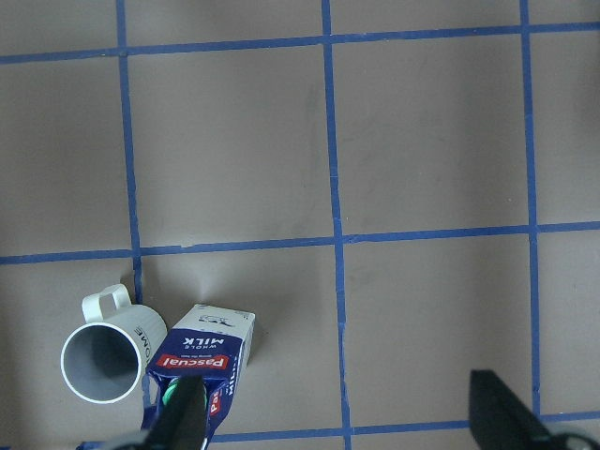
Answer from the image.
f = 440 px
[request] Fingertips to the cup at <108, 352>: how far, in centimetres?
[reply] 44.0 cm.
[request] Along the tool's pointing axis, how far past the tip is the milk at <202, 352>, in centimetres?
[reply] 22.0 cm.
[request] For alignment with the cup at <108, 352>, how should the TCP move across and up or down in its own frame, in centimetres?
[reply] Left 24.3 cm, down 13.2 cm.
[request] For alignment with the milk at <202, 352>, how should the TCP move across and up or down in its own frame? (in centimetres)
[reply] Left 10.1 cm, down 8.0 cm.
